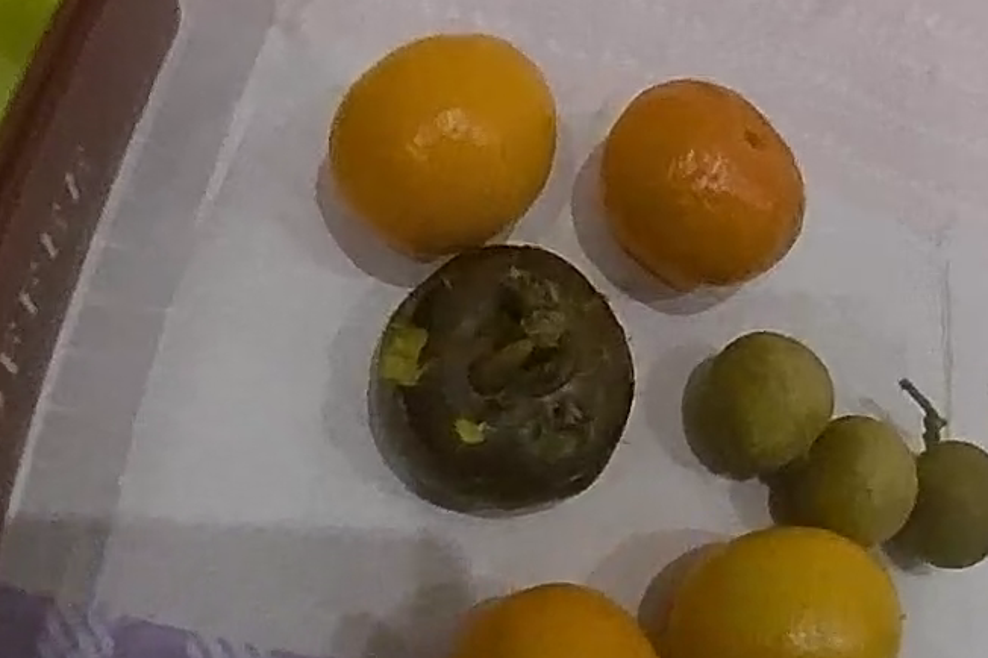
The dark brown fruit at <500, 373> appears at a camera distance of 140 mm.
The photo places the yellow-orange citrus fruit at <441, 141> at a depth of 137 mm.
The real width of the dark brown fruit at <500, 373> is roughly 41 mm.
